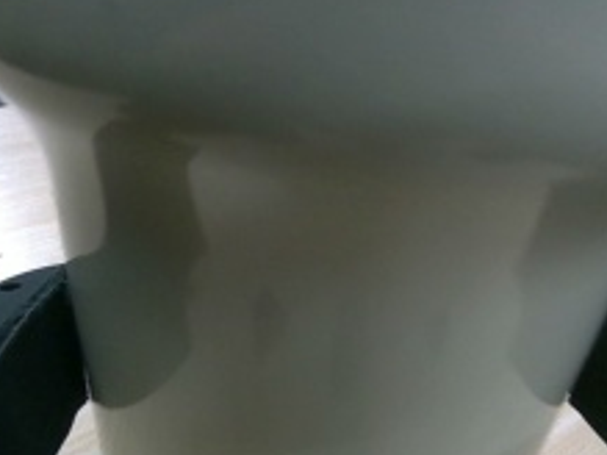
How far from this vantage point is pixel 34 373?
0.08 metres

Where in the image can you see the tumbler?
(331, 237)

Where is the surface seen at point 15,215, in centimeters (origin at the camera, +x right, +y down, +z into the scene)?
(-14.7, -0.6, 30.2)

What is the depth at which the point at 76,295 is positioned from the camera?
7.9 centimetres

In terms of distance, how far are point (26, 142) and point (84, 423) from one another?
0.25 meters

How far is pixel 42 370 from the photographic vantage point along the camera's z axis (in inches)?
3.20

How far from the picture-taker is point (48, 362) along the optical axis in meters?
0.08

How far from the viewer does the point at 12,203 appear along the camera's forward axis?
1.026 ft

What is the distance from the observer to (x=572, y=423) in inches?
8.32

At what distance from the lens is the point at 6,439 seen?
0.07m

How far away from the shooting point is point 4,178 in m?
0.34

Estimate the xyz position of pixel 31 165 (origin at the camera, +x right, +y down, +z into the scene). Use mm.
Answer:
(-162, -37, 354)
